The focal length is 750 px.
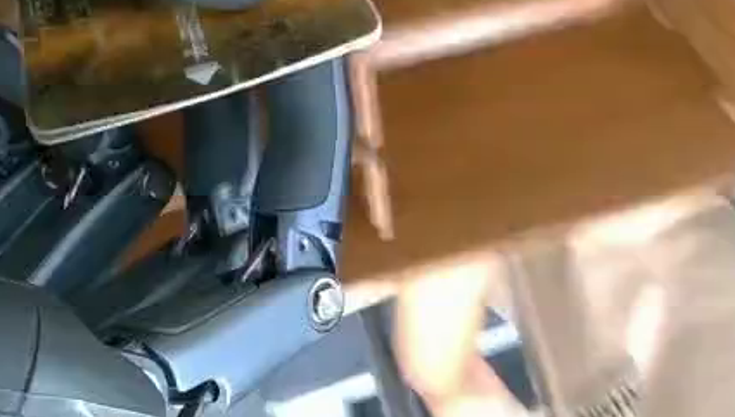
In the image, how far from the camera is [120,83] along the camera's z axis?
12.4 cm

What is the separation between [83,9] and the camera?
0.425ft

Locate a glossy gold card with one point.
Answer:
(189, 37)

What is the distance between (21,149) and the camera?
0.141 m

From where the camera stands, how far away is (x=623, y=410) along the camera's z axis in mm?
800

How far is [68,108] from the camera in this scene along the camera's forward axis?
12.3 cm

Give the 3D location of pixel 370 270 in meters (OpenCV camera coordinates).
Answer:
(0.000, 0.015, 0.183)

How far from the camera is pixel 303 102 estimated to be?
0.427 ft

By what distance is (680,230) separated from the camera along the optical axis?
0.890 meters

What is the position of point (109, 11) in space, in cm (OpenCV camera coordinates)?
(-4.7, -3.6, 12.9)

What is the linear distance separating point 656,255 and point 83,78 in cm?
83.7

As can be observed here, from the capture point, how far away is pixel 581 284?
87.4cm
